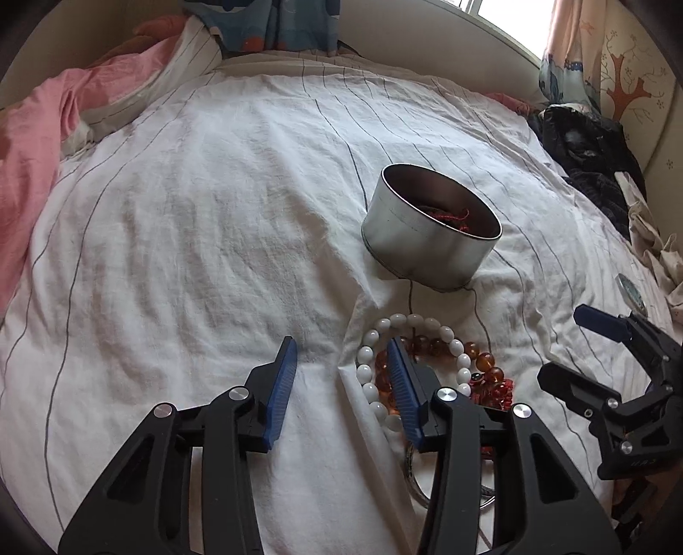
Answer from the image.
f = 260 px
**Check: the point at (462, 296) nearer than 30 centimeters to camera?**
yep

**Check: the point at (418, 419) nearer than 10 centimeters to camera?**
yep

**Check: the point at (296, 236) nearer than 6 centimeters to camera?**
nope

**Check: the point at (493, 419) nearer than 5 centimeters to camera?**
nope

